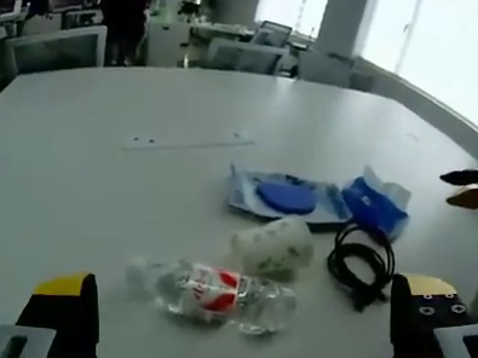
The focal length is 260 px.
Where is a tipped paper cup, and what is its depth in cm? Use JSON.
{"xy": [274, 249], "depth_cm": 28.7}
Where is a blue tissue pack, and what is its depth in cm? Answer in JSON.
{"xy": [375, 203], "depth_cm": 44.3}
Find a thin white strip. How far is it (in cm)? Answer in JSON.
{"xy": [184, 142], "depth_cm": 52.7}
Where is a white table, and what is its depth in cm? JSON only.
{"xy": [63, 150], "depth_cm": 41.3}
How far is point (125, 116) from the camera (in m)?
0.562
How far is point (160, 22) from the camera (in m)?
2.760
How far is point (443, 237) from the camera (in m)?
0.423
